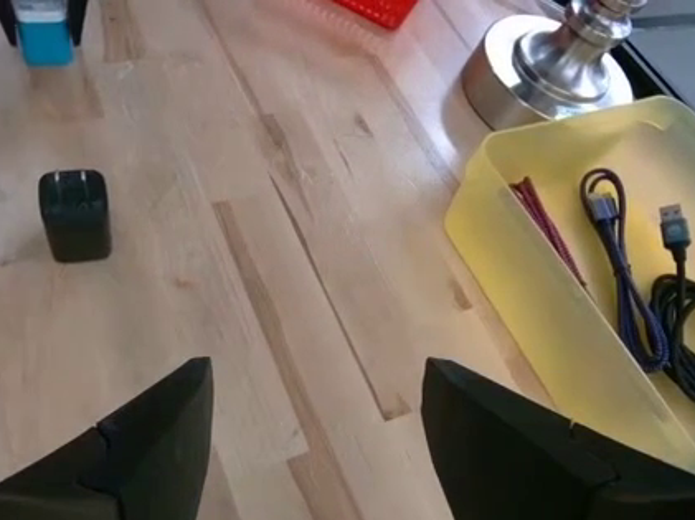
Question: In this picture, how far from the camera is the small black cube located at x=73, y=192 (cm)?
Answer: It's roughly 26.0 cm from the lens.

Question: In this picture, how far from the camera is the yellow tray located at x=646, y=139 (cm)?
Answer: It's roughly 38.7 cm from the lens.

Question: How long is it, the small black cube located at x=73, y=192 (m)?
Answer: around 0.047 m

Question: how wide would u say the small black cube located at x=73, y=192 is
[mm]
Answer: 30 mm

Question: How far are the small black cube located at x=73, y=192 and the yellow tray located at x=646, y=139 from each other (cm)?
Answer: ~39.5 cm

